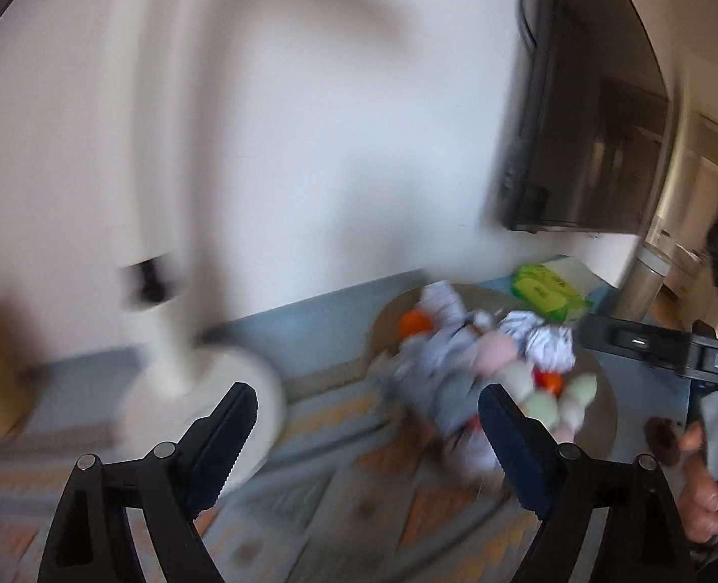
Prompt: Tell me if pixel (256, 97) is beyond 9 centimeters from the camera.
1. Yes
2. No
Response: 1

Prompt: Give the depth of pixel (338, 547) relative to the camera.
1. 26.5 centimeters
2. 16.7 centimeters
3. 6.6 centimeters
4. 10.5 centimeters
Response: 2

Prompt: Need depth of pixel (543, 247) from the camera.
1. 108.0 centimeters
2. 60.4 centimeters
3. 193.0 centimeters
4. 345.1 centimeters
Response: 2

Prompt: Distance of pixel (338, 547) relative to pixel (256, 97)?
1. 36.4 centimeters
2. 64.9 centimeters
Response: 1

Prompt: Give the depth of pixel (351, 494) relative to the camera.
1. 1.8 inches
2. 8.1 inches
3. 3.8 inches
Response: 2

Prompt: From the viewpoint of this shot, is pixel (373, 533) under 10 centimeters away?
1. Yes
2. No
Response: 2

